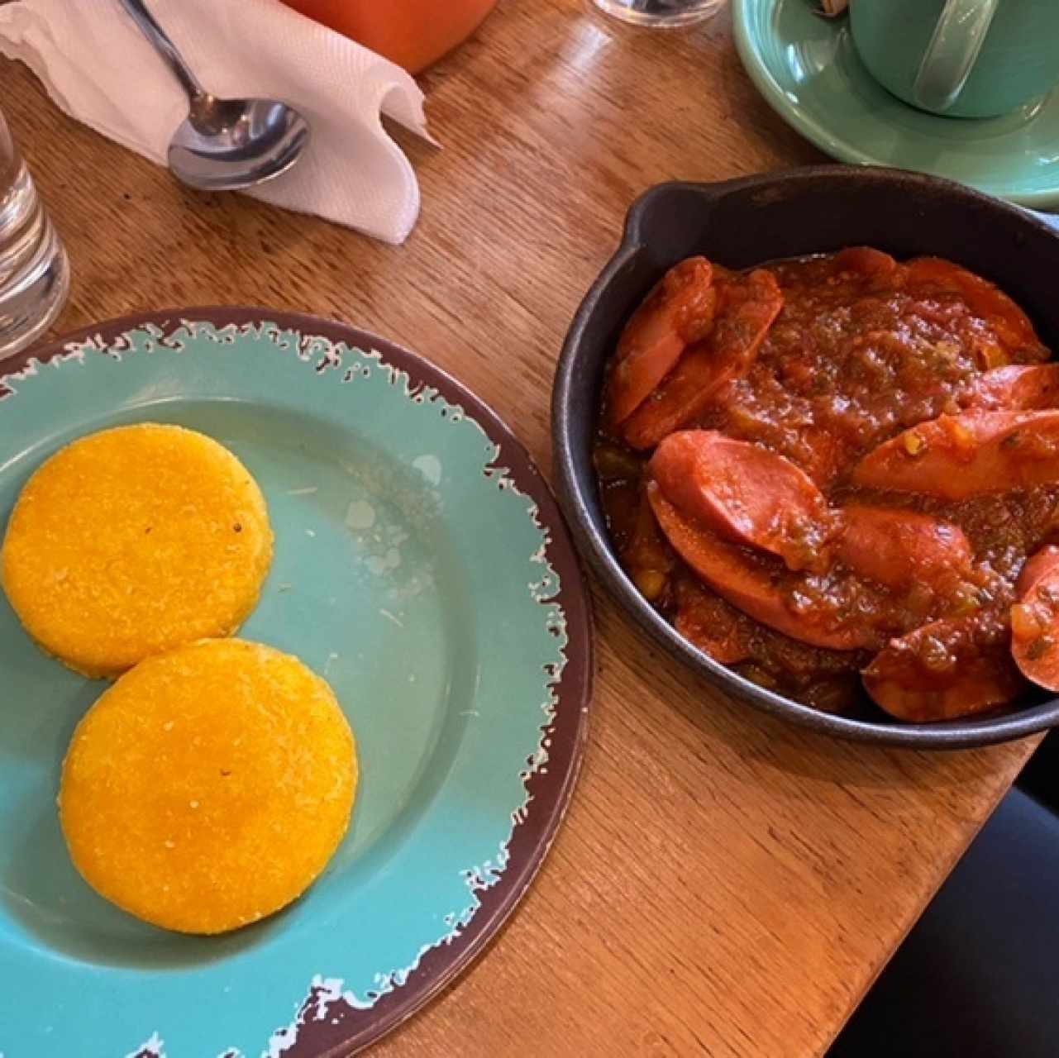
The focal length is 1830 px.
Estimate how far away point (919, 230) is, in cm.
54.8
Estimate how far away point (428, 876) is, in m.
0.47
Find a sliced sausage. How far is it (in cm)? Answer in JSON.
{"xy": [751, 583], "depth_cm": 49.3}
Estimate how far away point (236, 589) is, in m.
0.50
